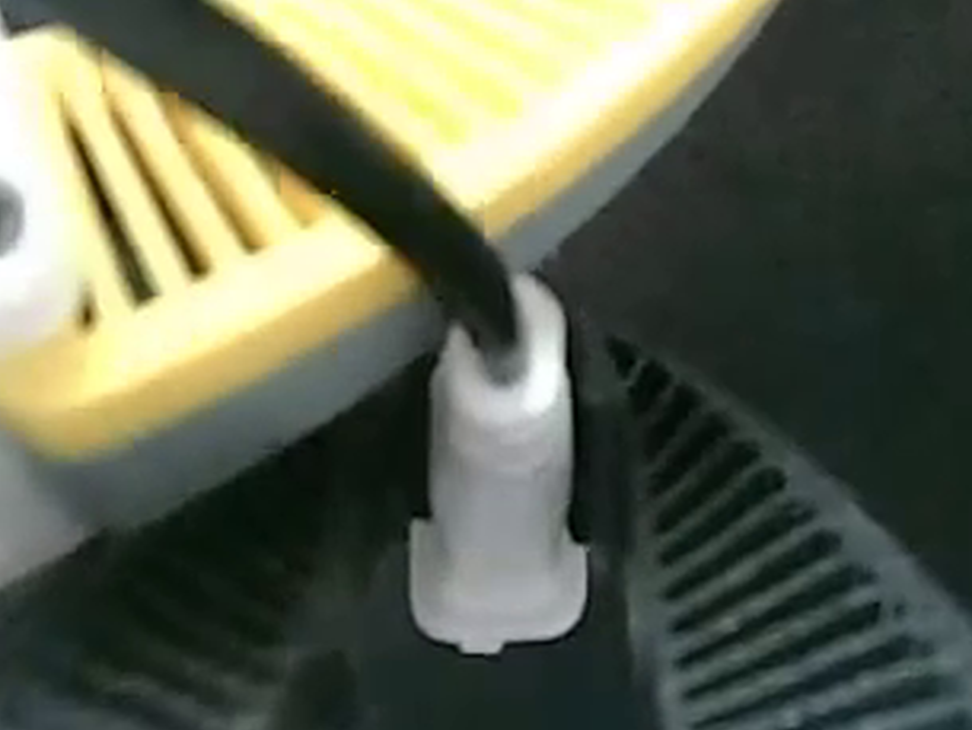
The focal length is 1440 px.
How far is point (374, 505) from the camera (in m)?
0.110
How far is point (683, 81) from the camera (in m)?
0.091
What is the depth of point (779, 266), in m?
0.238
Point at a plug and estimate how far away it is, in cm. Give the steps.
Position in the image: (495, 530)
Endpoints: (428, 465), (572, 465)
Span in the image = 572 - 428 = 144 px
Real span ≈ 1.1 cm
Depth = focal length · real span / span in the image = 1440 · 1.1 / 144 = 11.0 cm
